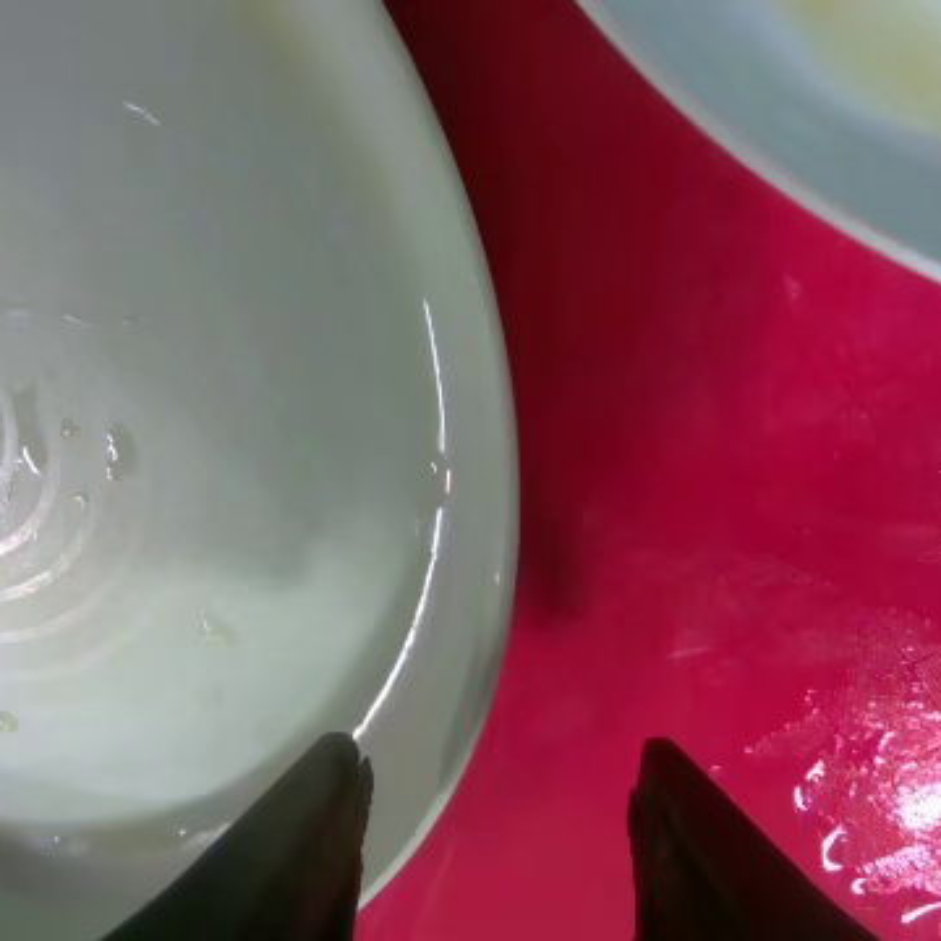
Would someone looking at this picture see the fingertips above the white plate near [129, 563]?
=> no
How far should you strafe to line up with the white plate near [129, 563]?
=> left 4.9 cm
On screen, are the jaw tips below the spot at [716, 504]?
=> yes
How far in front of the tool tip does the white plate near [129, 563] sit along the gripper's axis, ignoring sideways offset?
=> ~2.6 cm
